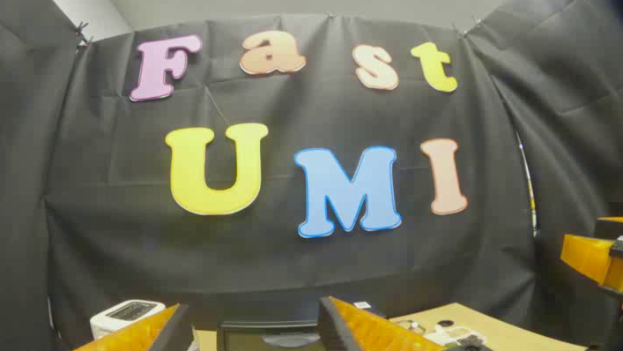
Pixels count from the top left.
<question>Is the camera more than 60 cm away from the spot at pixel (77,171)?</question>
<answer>Yes</answer>
